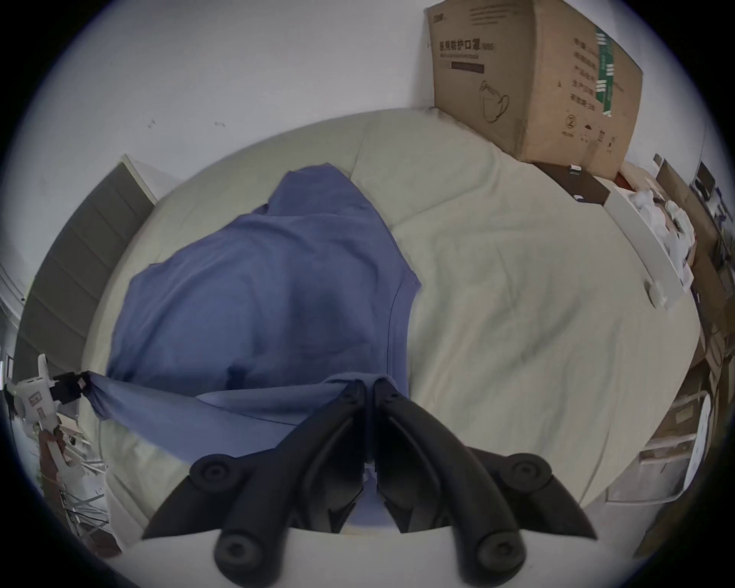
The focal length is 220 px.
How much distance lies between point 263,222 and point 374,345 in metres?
0.25

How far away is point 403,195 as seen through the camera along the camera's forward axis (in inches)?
12.31

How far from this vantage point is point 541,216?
0.26 m

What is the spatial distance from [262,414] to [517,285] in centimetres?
30.2

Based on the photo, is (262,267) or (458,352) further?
(262,267)

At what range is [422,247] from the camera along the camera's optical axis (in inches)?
9.97

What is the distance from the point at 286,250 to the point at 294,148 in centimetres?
46.9

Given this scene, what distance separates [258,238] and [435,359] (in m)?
0.28

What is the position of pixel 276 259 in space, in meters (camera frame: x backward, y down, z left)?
(-0.263, -0.045, 0.117)

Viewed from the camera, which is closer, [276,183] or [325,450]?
[325,450]

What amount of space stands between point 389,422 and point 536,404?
173mm

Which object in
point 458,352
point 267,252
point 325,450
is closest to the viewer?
point 325,450

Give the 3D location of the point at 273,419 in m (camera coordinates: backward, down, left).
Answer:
(-0.170, 0.117, 0.087)

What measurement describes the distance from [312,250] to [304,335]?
0.11 meters

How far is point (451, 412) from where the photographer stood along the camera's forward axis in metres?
0.16

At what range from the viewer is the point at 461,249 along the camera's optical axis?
24.5 centimetres

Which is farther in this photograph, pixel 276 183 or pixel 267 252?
pixel 276 183

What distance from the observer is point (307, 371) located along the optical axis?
7.41 inches

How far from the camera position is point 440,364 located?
18.2 cm

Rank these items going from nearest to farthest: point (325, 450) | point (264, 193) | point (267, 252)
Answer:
point (325, 450), point (267, 252), point (264, 193)

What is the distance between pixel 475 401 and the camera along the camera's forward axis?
160 millimetres

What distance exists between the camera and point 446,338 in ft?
0.64

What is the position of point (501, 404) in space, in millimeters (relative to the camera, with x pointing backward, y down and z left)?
(-153, 98, -119)
